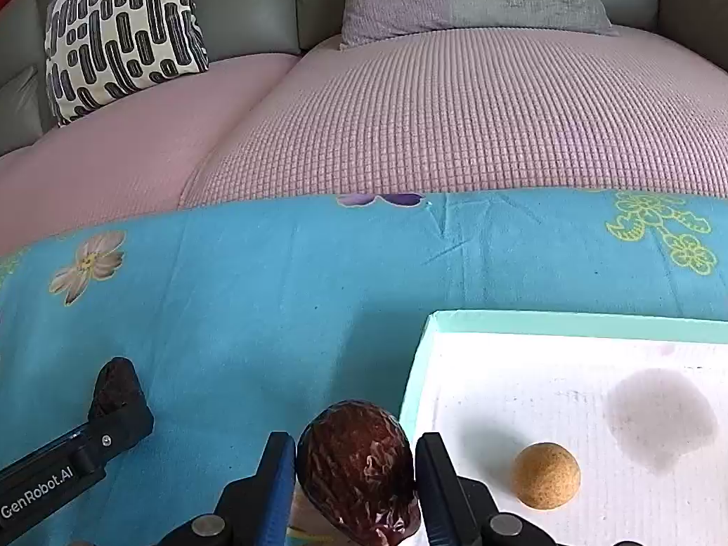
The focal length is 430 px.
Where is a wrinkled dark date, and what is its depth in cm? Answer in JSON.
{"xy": [354, 464], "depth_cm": 10.4}
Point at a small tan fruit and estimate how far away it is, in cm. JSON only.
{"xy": [546, 471], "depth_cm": 13.6}
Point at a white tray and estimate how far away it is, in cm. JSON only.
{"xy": [705, 433], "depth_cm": 14.1}
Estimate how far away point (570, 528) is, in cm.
13.8
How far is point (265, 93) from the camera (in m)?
0.60
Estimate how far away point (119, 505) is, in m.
0.19
